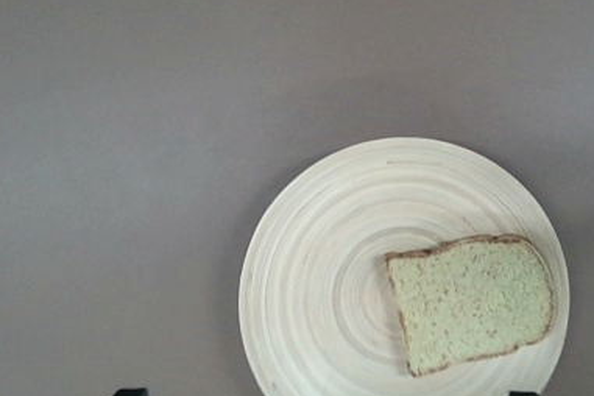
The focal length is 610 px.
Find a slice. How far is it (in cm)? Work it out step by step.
Pixel: (474, 297)
Edge pixels: (400, 315), (551, 284)
Size in pixels = sqrt((551 - 400)**2 + (315 - 284)**2) = 154 px
Real size ~ 14.0 cm
Depth = focal length * real size / size in pixels = 610 * 14.0 / 154 = 55.5 cm
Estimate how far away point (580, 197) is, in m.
0.60
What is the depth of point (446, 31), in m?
0.58
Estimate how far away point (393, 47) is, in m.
0.58
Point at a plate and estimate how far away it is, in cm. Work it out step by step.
Pixel: (321, 332)
Edge pixels: (240, 302), (568, 302)
Size in pixels = 568 - 240 = 328 px
Real size ~ 30.3 cm
Depth = focal length * real size / size in pixels = 610 * 30.3 / 328 = 56.4 cm
